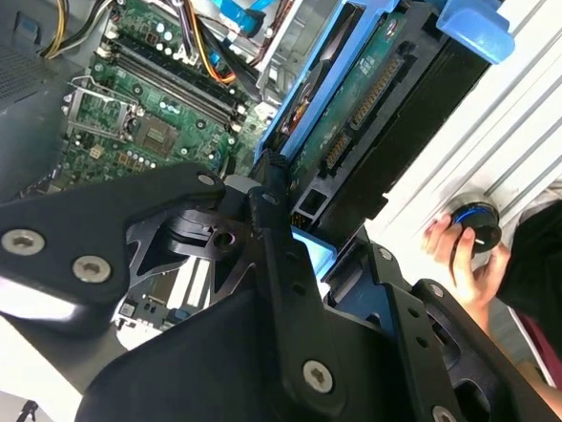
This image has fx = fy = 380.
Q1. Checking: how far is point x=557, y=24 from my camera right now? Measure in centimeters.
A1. 38.1

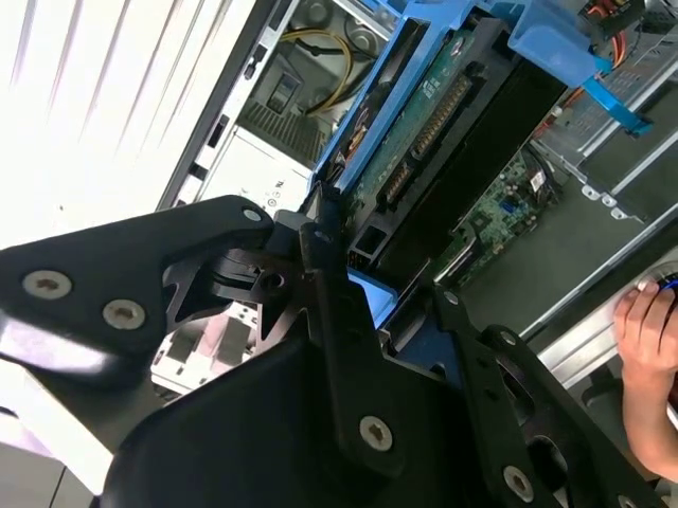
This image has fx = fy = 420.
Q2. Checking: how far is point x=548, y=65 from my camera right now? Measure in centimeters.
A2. 9.8

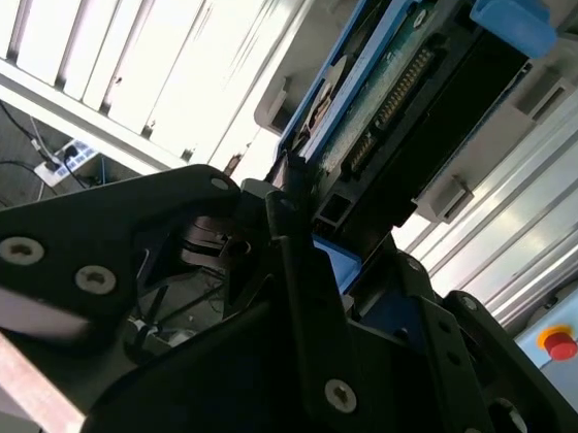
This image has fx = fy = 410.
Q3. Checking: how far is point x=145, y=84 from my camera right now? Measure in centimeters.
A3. 35.3

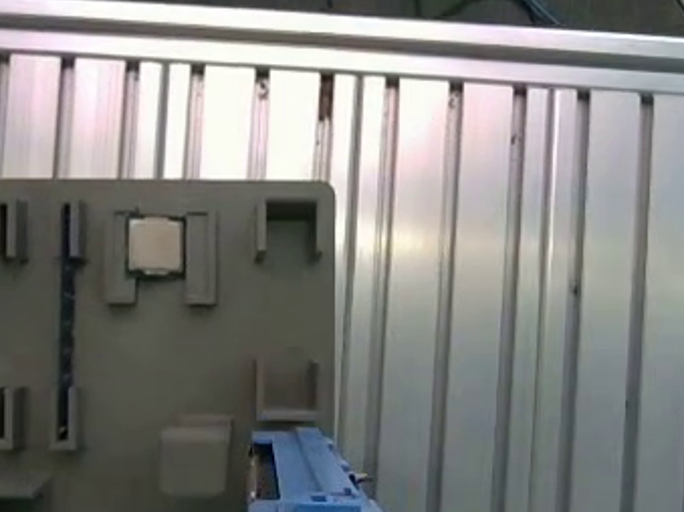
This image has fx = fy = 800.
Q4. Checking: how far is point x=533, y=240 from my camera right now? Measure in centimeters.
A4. 51.1

